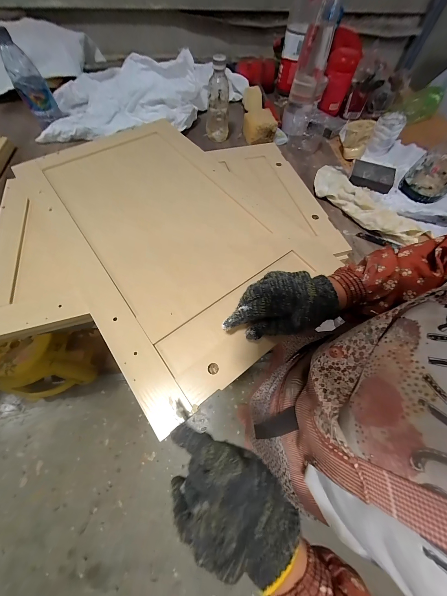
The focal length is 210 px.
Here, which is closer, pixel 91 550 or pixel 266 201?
pixel 266 201

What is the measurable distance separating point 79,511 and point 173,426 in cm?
105.5

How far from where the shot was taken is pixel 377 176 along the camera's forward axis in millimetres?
513

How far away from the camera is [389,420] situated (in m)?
0.166

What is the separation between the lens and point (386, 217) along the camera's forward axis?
43.4cm

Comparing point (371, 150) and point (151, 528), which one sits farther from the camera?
point (151, 528)

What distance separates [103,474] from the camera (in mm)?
909

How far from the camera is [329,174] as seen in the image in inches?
21.42

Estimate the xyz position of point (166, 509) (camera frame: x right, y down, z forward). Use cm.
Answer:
(-23.4, 87.2, 87.3)

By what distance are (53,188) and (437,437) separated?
0.677 meters

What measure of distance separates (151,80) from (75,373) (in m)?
1.151

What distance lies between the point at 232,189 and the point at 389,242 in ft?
1.169

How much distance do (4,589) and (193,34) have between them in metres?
2.192

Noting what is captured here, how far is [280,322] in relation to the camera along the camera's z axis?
0.866ft

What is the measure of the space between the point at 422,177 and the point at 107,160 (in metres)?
0.717

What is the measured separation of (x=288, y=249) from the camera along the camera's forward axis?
39.0 cm

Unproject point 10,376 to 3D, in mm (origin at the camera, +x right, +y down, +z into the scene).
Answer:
(-772, 285, 766)

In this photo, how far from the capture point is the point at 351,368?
0.755 ft

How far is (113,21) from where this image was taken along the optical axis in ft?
2.800

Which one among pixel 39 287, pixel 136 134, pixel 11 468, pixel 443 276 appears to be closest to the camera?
pixel 443 276

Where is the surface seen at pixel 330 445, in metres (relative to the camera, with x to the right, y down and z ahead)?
(0.105, 0.144, 0.206)

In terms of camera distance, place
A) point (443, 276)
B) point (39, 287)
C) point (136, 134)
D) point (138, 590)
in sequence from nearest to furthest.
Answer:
1. point (443, 276)
2. point (39, 287)
3. point (136, 134)
4. point (138, 590)

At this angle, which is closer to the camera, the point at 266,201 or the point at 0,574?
the point at 266,201
